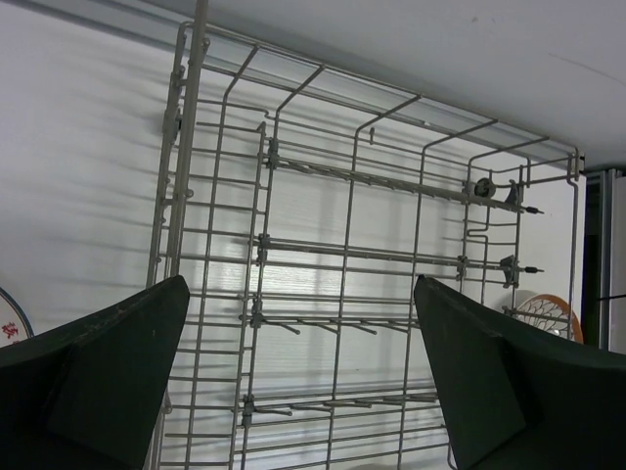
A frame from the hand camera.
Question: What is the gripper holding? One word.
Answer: Nothing

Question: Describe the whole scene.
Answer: A grey metal wire rack takes up most of the view, over a pale surface. Two dark gripper fingers reach in from the bottom corners. Part of a patterned plate shows at the left edge, and a round item with an orange-brown rim is at the right.

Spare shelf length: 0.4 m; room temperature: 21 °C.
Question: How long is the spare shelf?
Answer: The spare shelf is 0.4 m long.

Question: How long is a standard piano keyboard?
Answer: About 1.2 metres

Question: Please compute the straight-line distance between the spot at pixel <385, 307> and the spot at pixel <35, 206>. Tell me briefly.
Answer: approx 43.6 cm

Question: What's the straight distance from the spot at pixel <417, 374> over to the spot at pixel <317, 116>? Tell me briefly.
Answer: About 39.6 cm, straight-line.

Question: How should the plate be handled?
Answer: Gently, by its rim.

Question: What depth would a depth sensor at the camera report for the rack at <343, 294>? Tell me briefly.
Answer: Estimated at 51.2 cm.

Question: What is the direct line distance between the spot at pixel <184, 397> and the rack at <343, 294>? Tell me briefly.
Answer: Around 22.7 cm.

